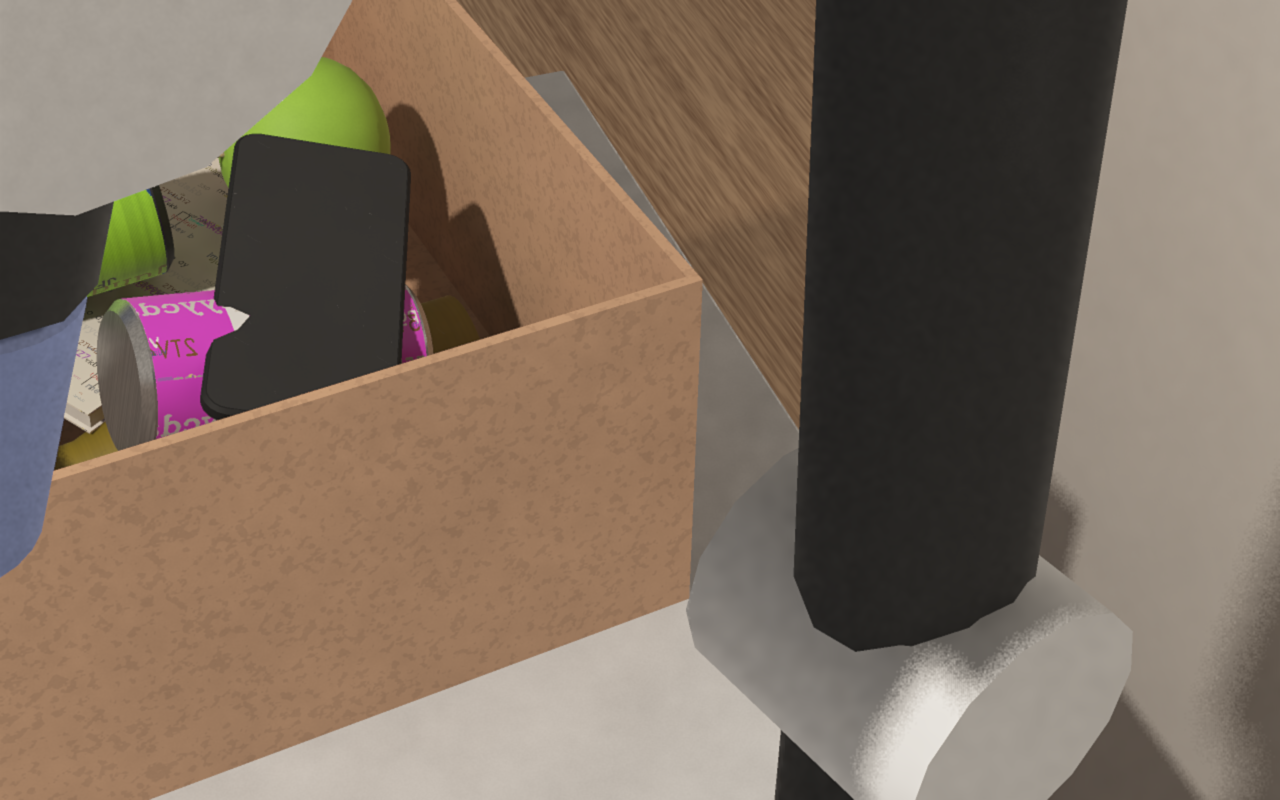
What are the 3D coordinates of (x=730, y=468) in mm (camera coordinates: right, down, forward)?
(41, 31, 912)

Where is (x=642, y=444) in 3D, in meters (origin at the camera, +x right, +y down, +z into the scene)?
(0.001, 0.017, 0.778)

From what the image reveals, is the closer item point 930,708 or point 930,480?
point 930,480

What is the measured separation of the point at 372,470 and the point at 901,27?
36.3 centimetres

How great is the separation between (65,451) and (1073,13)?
1.838 ft

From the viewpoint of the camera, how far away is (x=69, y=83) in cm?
25.2

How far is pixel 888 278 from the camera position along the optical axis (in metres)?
0.45

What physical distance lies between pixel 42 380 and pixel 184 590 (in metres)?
0.42

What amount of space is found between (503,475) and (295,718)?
0.13m

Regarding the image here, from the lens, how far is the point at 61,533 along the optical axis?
2.193 ft

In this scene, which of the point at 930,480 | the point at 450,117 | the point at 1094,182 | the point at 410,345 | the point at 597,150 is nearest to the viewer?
the point at 1094,182

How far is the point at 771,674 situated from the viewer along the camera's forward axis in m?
0.55

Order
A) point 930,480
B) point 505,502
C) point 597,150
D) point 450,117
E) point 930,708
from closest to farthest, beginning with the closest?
point 930,480
point 930,708
point 505,502
point 450,117
point 597,150

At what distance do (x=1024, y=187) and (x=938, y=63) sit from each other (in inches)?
1.46

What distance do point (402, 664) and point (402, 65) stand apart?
32.6 centimetres

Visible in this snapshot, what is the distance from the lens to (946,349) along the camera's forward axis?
453 mm

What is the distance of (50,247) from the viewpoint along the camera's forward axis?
283mm

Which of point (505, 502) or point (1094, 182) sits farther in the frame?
point (505, 502)

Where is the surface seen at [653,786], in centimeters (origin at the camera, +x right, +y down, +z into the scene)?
(0.5, 14.9, 77.5)

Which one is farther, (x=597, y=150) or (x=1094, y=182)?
(x=597, y=150)

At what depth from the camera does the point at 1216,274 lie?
3.370 ft

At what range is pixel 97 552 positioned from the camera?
26.80 inches

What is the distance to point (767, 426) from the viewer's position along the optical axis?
935 millimetres
